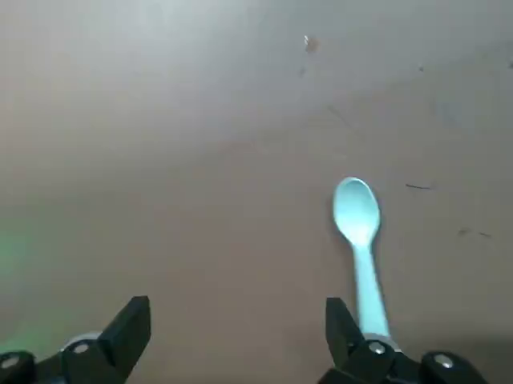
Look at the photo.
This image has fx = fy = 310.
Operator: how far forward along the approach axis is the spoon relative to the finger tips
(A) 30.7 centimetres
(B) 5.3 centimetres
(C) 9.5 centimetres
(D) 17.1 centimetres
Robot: (C)
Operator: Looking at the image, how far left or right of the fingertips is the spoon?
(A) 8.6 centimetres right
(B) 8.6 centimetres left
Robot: (A)
